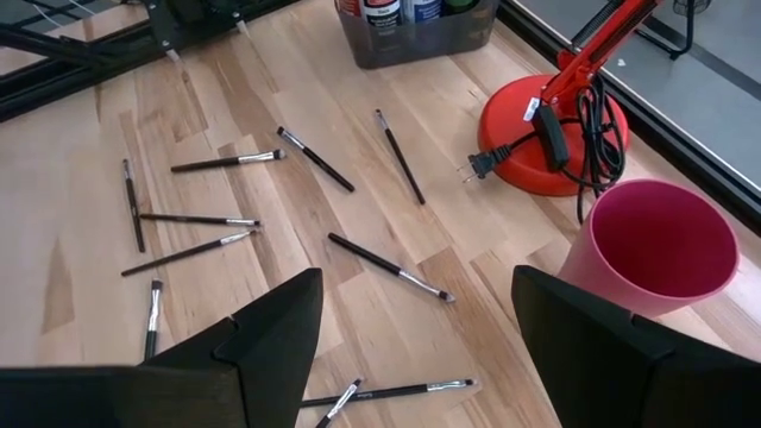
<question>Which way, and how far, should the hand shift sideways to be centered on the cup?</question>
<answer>Right 17.4 centimeters</answer>
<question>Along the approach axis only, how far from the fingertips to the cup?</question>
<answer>~14.3 centimeters</answer>
